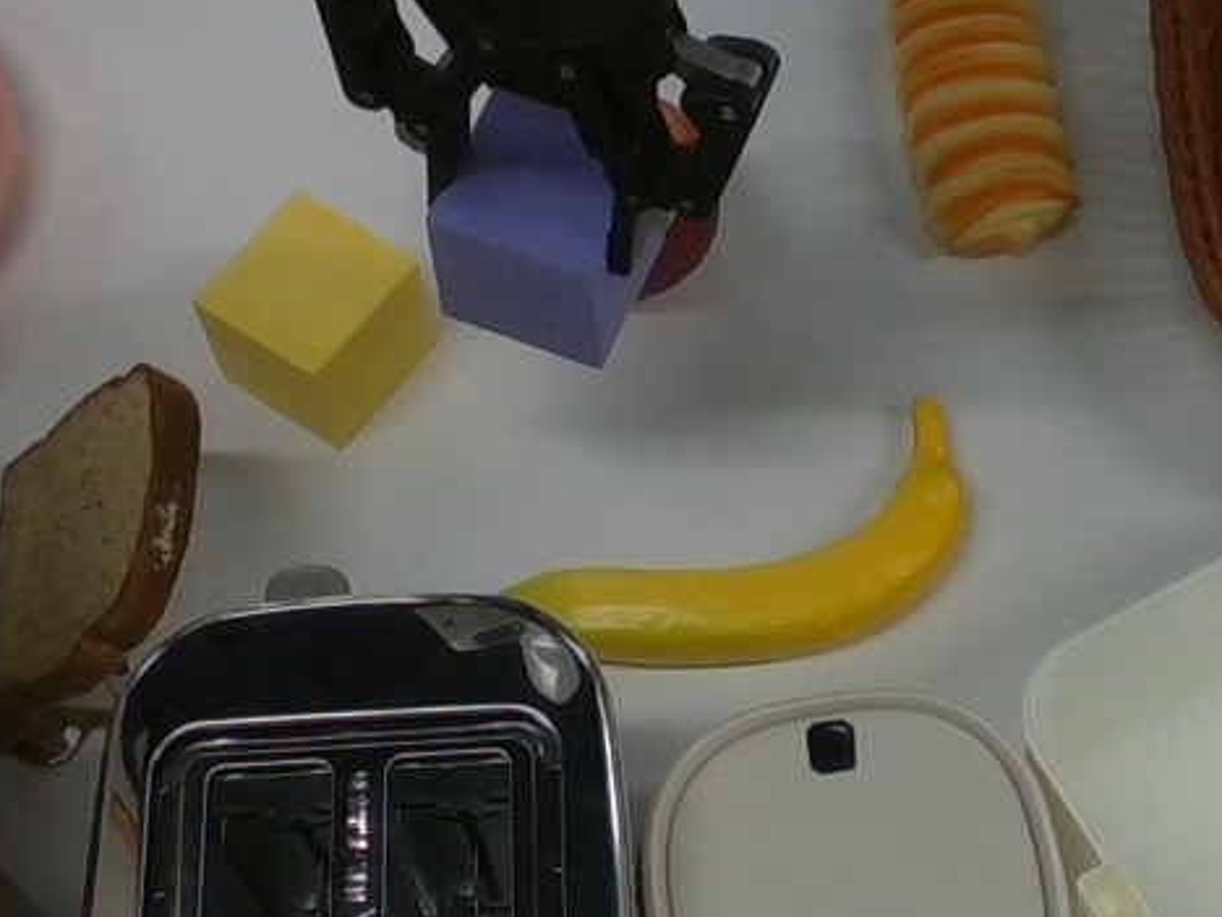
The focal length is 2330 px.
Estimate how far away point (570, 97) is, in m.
0.689
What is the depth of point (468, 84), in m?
0.700
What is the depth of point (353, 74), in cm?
72.0
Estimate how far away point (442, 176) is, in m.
0.753
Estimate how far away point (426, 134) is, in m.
0.733
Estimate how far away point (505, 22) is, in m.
0.641
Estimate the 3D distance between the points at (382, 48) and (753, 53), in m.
0.126
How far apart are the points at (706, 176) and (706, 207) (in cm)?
1.5
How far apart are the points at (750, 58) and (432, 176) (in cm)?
12.7
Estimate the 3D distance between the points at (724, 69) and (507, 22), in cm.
7.1
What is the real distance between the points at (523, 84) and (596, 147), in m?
0.028
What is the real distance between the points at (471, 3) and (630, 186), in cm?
9.6
